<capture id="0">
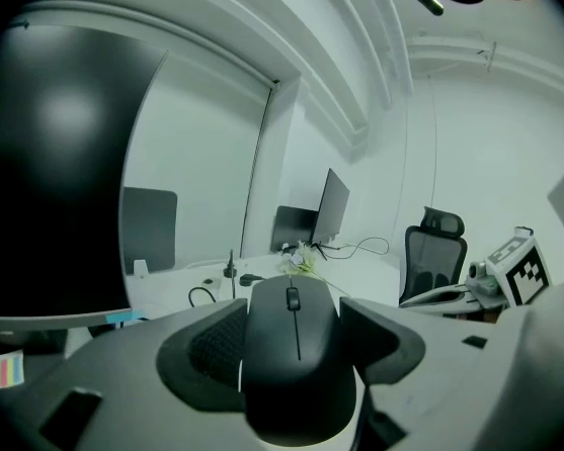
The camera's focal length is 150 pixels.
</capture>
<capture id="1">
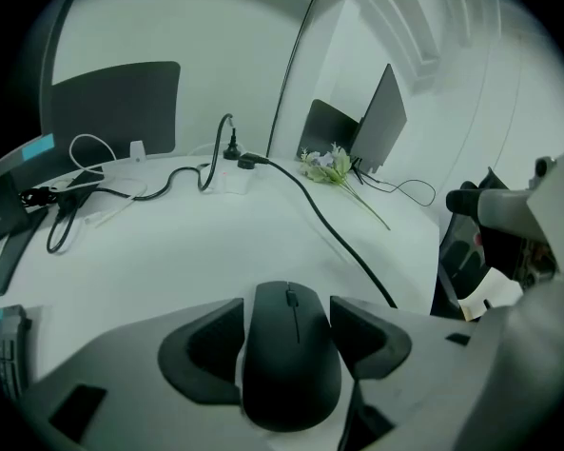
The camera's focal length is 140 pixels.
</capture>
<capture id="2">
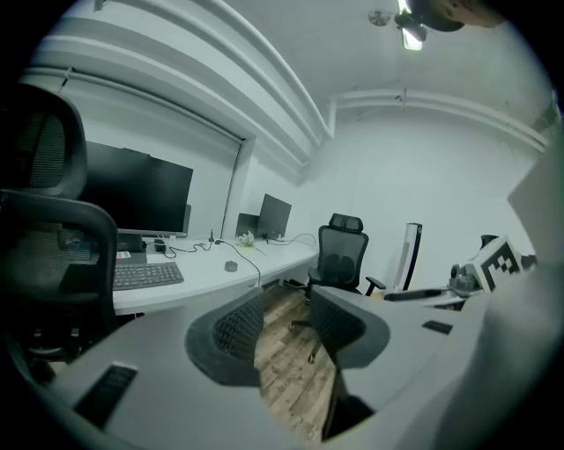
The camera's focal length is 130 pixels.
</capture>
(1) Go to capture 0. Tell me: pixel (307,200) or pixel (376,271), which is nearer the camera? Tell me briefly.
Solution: Should be pixel (376,271).
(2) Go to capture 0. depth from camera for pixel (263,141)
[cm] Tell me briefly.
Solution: Approximately 82.6 centimetres.
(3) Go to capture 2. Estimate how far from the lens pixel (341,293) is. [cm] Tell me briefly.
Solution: Somewhere near 9.3 centimetres.
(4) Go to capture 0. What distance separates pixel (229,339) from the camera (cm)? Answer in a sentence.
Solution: It's 6.6 centimetres away.
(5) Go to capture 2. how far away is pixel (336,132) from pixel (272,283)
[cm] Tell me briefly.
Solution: Close to 253.6 centimetres.
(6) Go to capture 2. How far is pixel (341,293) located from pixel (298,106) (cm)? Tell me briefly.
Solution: Close to 216.8 centimetres.
